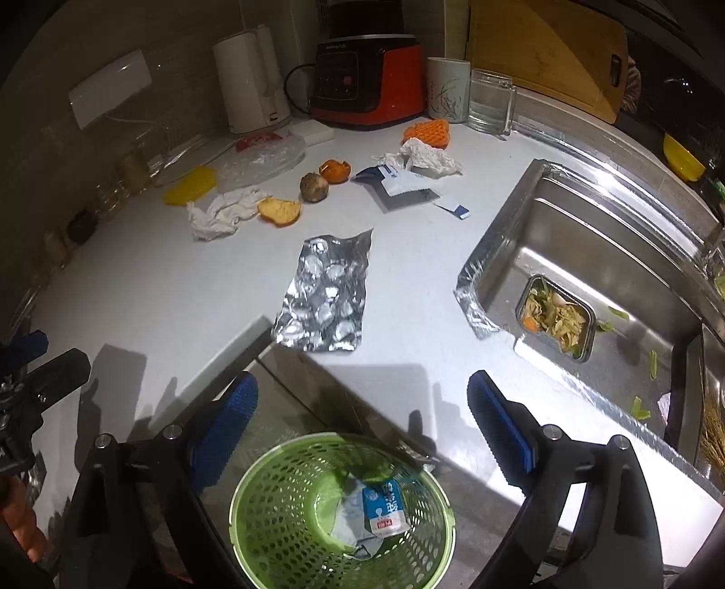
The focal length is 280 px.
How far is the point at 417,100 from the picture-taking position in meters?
0.446

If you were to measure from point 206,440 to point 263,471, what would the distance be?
0.294m

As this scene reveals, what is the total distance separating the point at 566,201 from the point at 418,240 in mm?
356

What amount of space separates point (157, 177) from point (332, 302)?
0.584 metres

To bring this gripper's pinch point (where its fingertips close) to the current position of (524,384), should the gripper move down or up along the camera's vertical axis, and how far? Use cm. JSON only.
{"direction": "down", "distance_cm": 2.5}

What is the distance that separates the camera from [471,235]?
25.8 cm

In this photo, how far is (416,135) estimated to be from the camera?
1.214 ft

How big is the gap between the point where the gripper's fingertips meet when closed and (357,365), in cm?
6.1

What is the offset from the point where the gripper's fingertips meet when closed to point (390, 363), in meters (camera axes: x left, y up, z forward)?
(-0.019, -0.008, 0.059)

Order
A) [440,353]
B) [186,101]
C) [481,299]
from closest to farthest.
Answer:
[440,353]
[481,299]
[186,101]

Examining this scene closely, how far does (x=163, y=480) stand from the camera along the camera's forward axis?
4.5cm

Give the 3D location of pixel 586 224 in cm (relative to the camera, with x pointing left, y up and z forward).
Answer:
(-40.5, 13.5, 37.2)

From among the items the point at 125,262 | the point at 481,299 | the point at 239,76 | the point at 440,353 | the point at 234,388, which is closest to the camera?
the point at 234,388

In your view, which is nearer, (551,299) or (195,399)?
(195,399)

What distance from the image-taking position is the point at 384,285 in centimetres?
22.9

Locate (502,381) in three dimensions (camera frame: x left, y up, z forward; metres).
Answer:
(-0.098, -0.058, 0.171)

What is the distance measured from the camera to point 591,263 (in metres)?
0.403

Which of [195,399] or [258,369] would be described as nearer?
[195,399]

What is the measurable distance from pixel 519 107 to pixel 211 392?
68.7 cm

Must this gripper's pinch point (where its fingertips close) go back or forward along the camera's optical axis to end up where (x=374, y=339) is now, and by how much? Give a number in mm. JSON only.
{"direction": "forward", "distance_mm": 71}

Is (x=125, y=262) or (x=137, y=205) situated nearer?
(x=125, y=262)

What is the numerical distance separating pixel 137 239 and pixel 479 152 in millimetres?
559

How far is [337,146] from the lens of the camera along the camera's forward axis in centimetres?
40.9

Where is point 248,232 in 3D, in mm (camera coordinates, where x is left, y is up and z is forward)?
(128, 74, 289)

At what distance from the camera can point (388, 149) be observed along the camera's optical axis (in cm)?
38.6

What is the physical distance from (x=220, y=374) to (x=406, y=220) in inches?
9.11

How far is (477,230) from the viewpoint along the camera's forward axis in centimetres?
26.2
